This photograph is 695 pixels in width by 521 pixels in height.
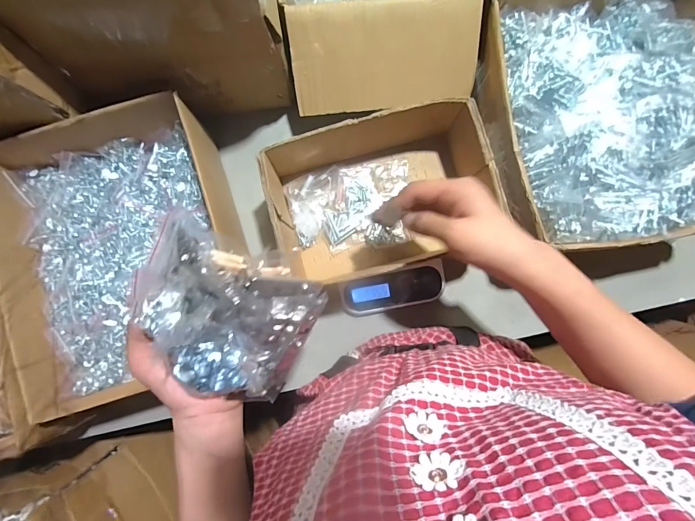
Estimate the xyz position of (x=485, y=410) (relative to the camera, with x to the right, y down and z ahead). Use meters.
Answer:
(0.099, 0.108, 0.249)

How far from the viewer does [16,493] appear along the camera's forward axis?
1.475 feet

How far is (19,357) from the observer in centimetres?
37.1

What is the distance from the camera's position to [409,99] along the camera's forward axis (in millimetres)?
448

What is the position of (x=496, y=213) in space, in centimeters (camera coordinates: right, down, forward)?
(12.6, -4.0, 29.4)

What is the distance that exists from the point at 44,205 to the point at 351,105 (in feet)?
1.322

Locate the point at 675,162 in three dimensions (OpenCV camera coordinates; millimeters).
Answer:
(356, -107, 376)

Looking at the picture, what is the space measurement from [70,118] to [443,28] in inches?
17.34

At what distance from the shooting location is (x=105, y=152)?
436mm

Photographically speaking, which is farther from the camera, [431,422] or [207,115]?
[207,115]

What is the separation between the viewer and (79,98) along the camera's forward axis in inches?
16.14

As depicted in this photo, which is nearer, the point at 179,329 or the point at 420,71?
the point at 179,329

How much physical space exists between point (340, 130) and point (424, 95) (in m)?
0.135

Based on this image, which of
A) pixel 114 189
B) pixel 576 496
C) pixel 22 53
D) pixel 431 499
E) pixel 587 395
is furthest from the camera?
pixel 114 189

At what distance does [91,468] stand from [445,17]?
784mm

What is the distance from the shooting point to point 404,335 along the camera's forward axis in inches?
16.46

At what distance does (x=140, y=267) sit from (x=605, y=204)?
54.9 centimetres

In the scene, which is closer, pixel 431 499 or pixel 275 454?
pixel 431 499

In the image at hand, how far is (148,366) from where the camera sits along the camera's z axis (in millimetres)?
288

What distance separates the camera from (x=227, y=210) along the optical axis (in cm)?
44.3

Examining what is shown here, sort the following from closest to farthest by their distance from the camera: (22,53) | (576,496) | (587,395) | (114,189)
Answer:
(576,496), (587,395), (22,53), (114,189)

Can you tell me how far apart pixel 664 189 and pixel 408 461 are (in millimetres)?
408

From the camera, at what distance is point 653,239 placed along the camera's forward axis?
372 mm
